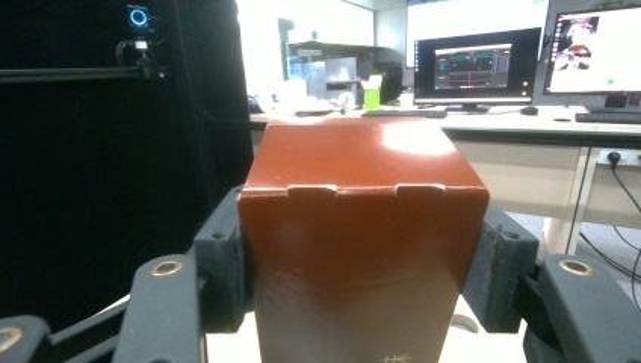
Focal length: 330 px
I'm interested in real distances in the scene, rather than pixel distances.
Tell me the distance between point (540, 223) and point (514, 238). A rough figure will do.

about 244 cm

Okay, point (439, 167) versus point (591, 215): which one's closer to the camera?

point (439, 167)

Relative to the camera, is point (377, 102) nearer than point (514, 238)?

nope

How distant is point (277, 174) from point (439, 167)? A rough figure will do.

about 4 cm

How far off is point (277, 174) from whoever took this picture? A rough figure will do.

about 8 cm

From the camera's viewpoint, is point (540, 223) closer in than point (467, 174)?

nope

